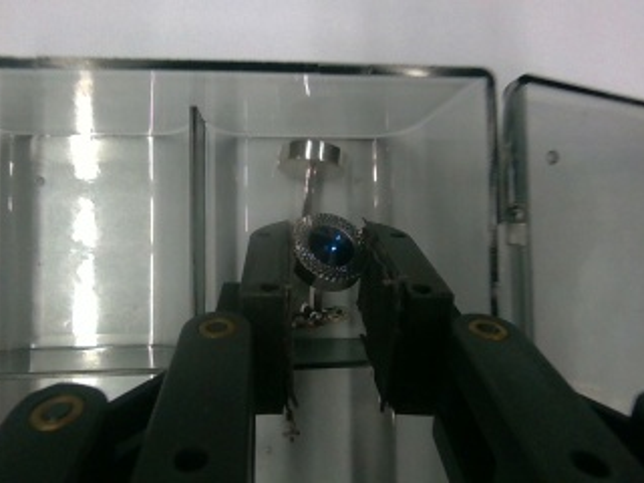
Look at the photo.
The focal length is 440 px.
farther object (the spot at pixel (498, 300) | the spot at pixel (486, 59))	spot at pixel (486, 59)
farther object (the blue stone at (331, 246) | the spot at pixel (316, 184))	spot at pixel (316, 184)
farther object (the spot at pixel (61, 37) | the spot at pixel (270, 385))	spot at pixel (61, 37)
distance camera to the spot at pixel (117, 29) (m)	0.119
